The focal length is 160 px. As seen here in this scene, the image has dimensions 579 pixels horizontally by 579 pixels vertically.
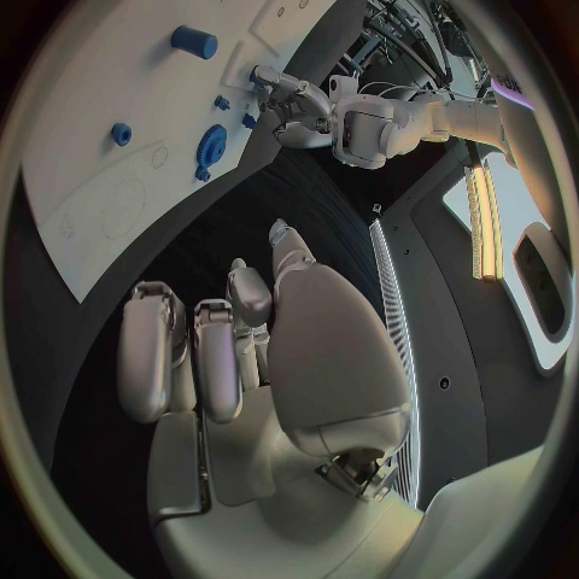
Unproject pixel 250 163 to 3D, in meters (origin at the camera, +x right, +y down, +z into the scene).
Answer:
(-0.113, -0.323, 0.453)

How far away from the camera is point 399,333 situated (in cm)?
130.3

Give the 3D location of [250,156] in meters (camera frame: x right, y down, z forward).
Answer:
(-0.104, -0.316, 0.413)

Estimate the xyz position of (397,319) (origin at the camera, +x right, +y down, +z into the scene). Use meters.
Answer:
(1.129, 0.239, 1.401)

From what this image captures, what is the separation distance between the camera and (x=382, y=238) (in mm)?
2192

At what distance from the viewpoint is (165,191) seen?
177 millimetres

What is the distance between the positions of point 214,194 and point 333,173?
8.168 feet

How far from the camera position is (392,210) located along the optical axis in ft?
7.590

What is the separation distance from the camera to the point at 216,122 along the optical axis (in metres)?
0.181

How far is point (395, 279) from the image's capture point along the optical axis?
65.66 inches

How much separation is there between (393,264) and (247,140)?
2.080 metres

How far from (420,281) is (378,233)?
114.3 centimetres

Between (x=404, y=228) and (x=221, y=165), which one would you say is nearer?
(x=221, y=165)

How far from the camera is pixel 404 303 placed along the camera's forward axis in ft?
4.655

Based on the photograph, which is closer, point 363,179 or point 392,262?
point 392,262

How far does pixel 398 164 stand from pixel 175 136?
3.301m

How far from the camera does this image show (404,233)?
1.873 metres

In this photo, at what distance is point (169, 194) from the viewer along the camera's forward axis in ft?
0.621

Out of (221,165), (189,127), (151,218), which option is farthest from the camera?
(221,165)

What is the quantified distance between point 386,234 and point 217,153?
262.6 cm

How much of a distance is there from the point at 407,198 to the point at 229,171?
304.9cm

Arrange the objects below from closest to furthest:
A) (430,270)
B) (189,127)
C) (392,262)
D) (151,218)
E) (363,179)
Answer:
(189,127)
(151,218)
(430,270)
(392,262)
(363,179)

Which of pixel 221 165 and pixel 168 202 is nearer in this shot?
pixel 168 202
